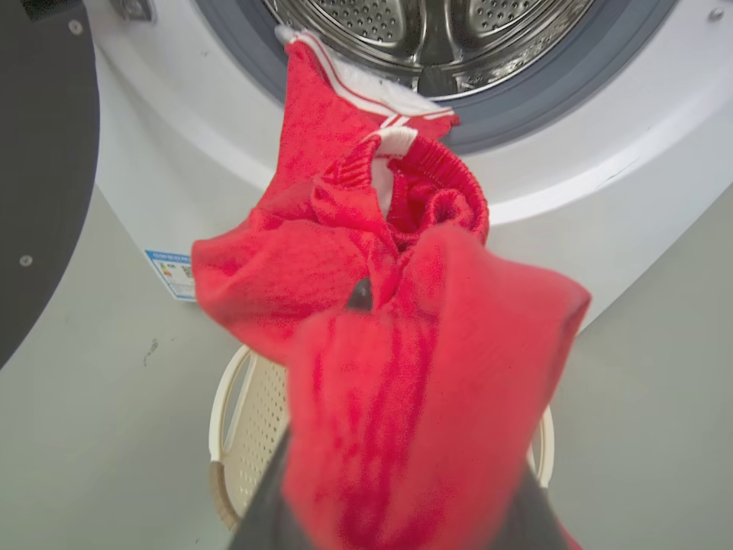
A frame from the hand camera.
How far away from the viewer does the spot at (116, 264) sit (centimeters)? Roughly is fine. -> Around 65 cm.
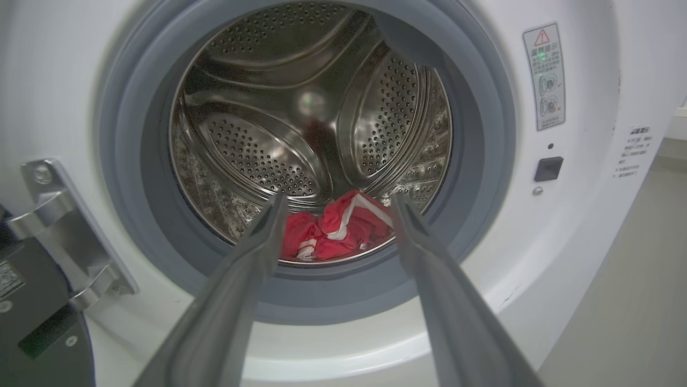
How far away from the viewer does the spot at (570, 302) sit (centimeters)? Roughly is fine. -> Around 31 cm.
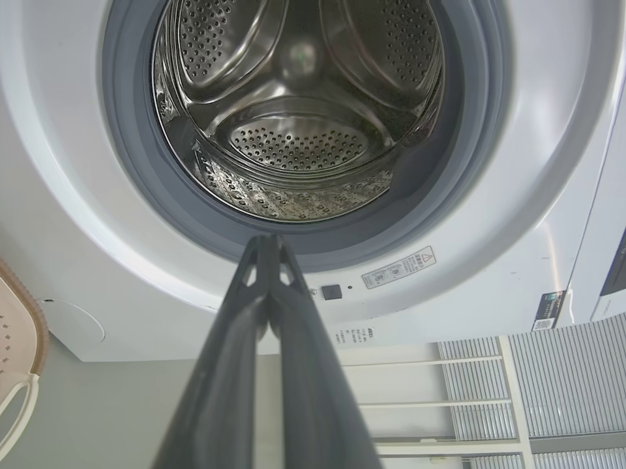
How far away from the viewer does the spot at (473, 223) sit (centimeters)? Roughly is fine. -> Around 34 cm.
